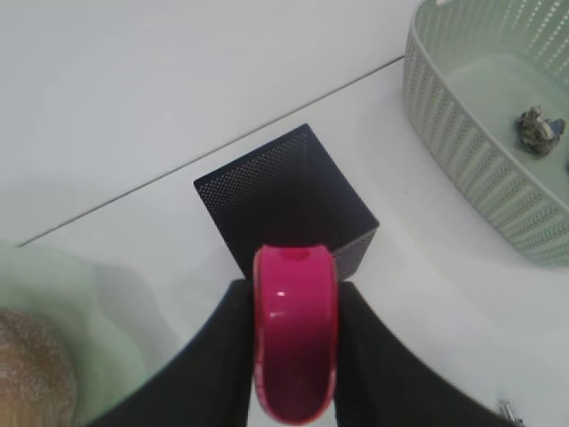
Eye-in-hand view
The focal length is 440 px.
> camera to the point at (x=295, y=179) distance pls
~236 millimeters
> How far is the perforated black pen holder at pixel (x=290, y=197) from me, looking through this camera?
~231 millimeters
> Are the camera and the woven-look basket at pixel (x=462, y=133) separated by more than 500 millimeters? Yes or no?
No
